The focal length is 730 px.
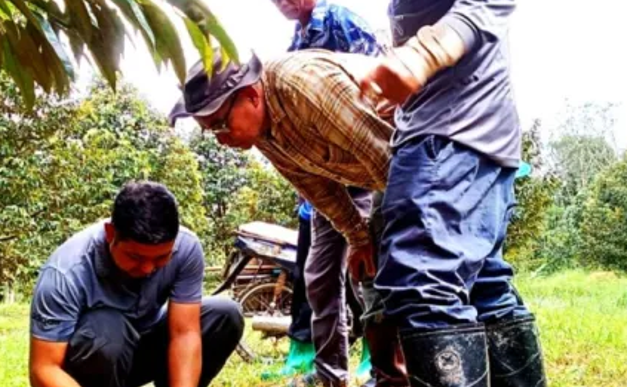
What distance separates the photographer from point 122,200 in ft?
6.14

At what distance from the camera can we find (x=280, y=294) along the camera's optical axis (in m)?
6.58

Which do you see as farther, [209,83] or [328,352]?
[328,352]

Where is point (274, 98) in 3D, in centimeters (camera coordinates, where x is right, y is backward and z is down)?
(-9, -170, -22)

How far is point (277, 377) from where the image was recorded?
3.26 m

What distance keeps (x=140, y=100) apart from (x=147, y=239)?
1277 cm

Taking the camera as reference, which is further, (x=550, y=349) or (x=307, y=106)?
(x=550, y=349)

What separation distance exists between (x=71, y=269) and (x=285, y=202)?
12.3 meters

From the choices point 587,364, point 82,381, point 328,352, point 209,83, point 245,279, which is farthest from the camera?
point 245,279

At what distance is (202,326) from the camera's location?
7.26 feet

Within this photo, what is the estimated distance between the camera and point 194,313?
2.10m

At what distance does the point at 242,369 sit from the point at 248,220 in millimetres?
11123

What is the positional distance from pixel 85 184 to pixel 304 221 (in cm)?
687

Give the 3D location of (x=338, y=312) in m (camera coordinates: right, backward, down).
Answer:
(0.09, -2.62, 0.43)

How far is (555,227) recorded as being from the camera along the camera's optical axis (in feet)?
73.0

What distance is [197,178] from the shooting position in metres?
13.4

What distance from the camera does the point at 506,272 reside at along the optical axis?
1.68 metres

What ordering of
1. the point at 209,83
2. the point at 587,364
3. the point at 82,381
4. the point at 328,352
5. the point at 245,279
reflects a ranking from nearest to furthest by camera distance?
1. the point at 209,83
2. the point at 82,381
3. the point at 328,352
4. the point at 587,364
5. the point at 245,279

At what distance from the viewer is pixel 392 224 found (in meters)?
1.43

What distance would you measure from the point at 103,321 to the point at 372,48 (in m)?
1.50

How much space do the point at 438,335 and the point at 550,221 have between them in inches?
873

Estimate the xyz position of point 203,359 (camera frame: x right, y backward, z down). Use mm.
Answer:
(-343, -2246, 519)

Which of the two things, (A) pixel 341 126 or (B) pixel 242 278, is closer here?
(A) pixel 341 126
